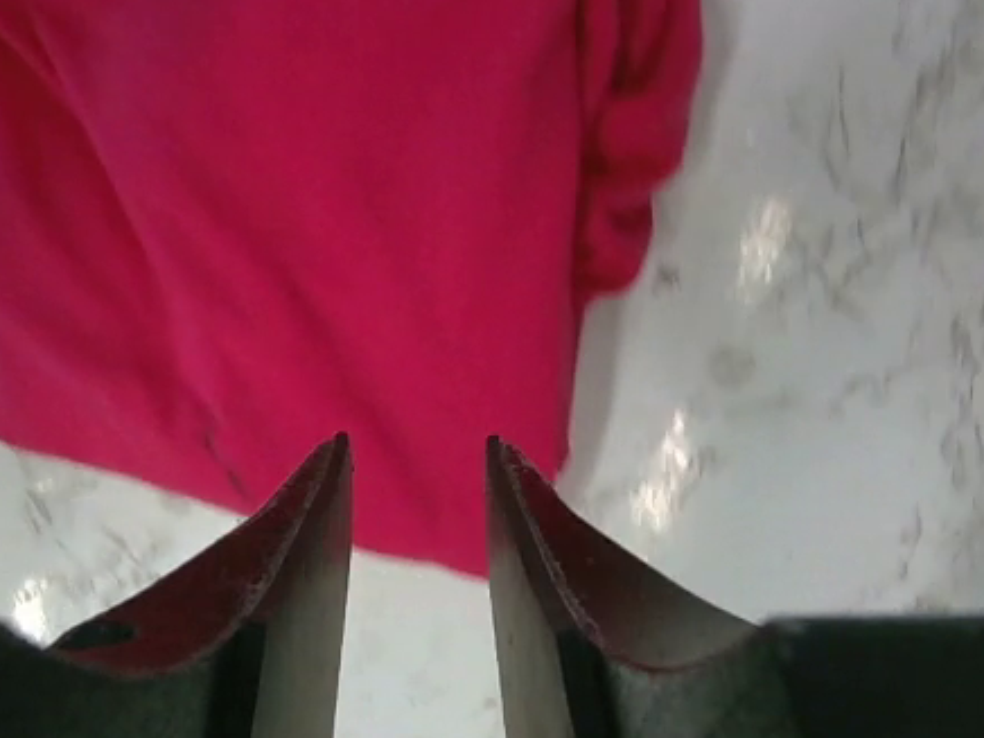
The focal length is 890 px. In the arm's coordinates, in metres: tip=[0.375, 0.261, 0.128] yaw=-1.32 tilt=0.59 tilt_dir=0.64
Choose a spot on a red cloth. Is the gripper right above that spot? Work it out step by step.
Red cloth: at (323, 127)
Spot straight below the gripper: (496, 322)
Gap right in the image ≈ -0.042 m
Gap up in the image ≈ 0.048 m
Image right, in the arm's axes = (cos(yaw), sin(yaw)) = (cos(-1.32), sin(-1.32)) = (0.248, -0.969)
Image up, in the arm's axes = (-sin(yaw), cos(yaw)) = (0.969, 0.248)
Move = gap right · image right + gap up · image up = -0.042 · (0.248, -0.969) + 0.048 · (0.969, 0.248) = (0.036, 0.053) m
New position = tip + move = (0.375, 0.261) + (0.036, 0.053) = (0.411, 0.314) m
Length of the move = √(0.036² + 0.053²) = 0.064 m
Lined up (within 0.02 m)? 0.064 ≥ 0.02, so no
